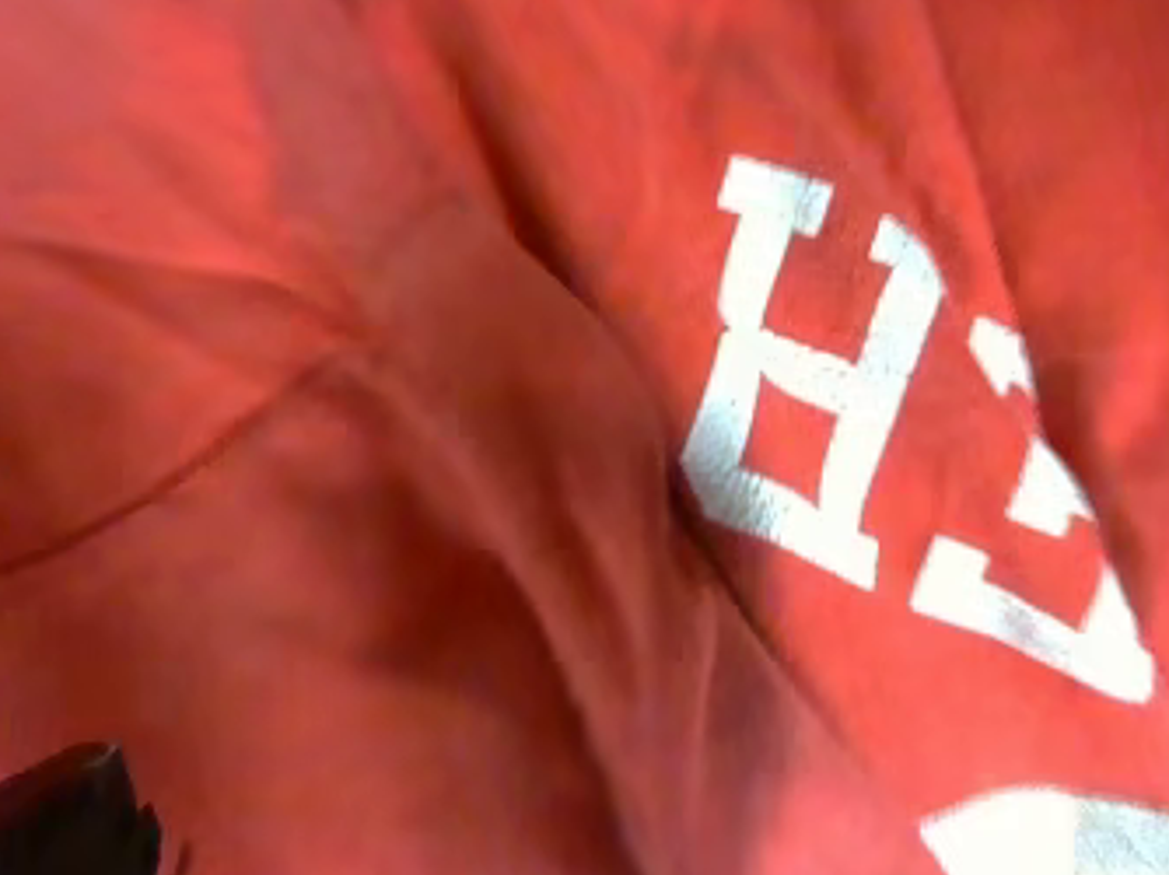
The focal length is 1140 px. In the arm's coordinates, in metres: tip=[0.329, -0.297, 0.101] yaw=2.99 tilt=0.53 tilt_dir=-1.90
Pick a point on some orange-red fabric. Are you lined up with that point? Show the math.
Orange-red fabric: pixel (159, 239)
Spot straight below the gripper: (626, 684)
Gap right in the picture ~ -0.069 m
Gap up in the picture ~ 0.064 m
Picture right, in the arm's axes = (cos(yaw), sin(yaw)) = (cos(2.99), sin(2.99)) = (-0.989, 0.151)
Picture up, in the arm's axes = (-sin(yaw), cos(yaw)) = (-0.151, -0.989)
Move = gap right * picture right + gap up * picture up = -0.069 * (-0.989, 0.151) + 0.064 * (-0.151, -0.989) = (0.059, -0.074) m
New position = tip + move = (0.329, -0.297) + (0.059, -0.074) = (0.388, -0.371) m
Length of the move = sqrt(0.059**2 + (-0.074)**2) = 0.095 m
Lined up (within 0.02 m)? 0.095 >= 0.02, so no
